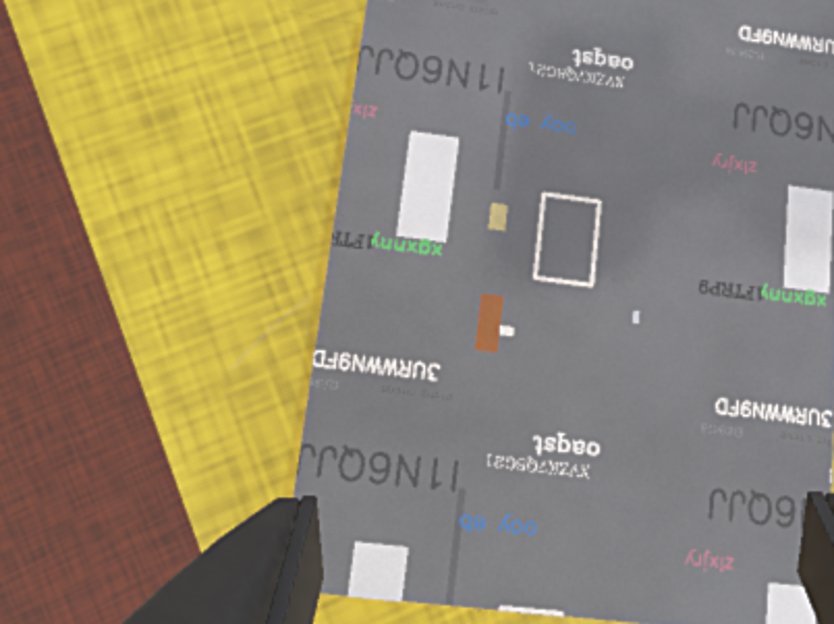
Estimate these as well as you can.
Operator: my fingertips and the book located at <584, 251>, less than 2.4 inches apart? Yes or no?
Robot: No
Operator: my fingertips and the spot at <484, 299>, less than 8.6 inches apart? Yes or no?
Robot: Yes
